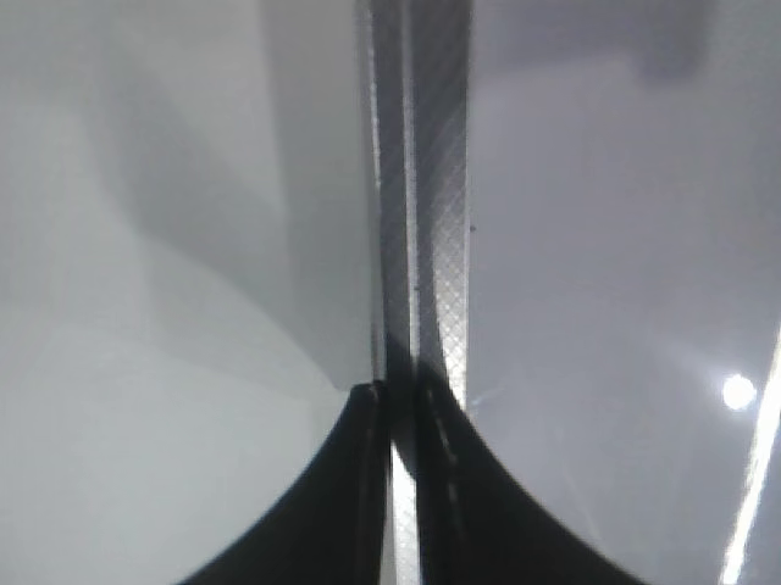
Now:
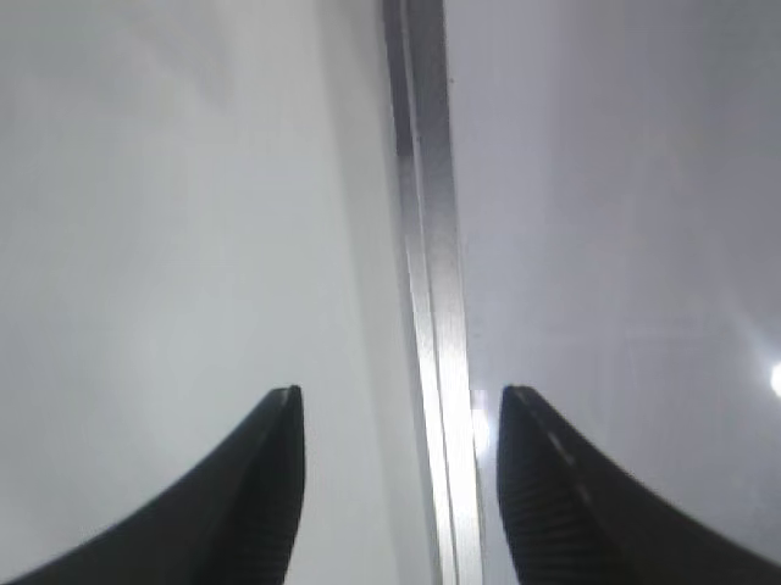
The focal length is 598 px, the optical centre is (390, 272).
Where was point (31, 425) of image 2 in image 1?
out of view
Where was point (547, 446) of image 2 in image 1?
on the gripper
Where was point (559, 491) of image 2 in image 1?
on the gripper
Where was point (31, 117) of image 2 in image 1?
out of view
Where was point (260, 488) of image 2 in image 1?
on the gripper
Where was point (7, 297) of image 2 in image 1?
out of view
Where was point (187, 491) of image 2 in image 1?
on the gripper
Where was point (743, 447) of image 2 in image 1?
out of view
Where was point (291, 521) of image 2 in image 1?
on the gripper
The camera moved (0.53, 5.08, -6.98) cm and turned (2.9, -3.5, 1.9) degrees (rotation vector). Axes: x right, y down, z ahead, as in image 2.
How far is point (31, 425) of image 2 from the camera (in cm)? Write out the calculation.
Same point in image 1: out of view, so can't triangulate
Depth ~ 23.5 cm
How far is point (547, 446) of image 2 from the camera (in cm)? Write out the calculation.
Same point in image 1: it moves with the camera, so can't triangulate
Depth ~ 9.2 cm
